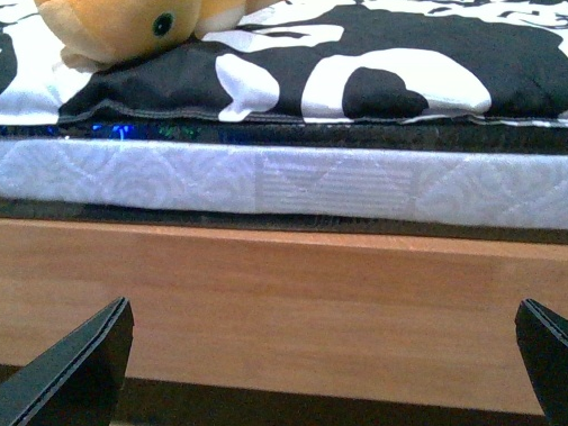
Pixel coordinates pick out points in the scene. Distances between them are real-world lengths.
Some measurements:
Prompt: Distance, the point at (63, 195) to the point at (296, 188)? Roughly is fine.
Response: 0.17 metres.

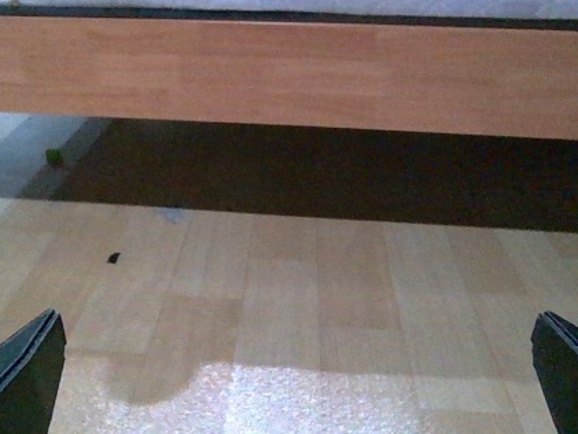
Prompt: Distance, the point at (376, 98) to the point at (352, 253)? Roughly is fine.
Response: 0.30 metres.

